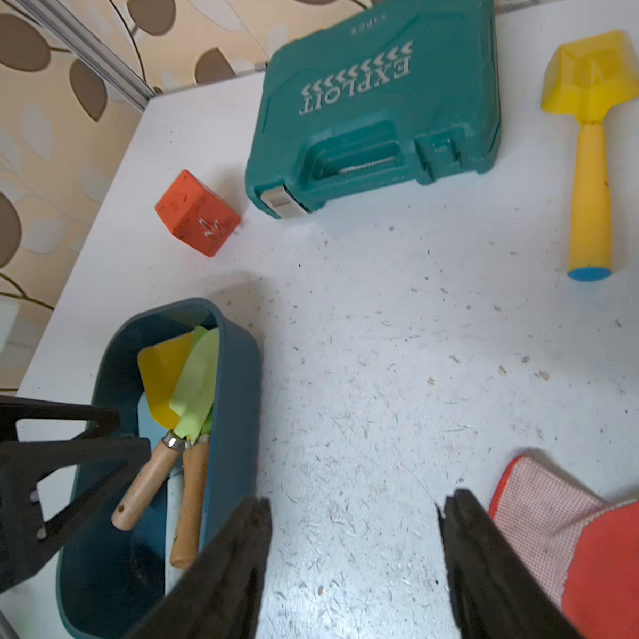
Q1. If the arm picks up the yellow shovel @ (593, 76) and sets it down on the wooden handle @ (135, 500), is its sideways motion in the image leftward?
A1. Yes.

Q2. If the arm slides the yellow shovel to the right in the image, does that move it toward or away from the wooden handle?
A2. Away from.

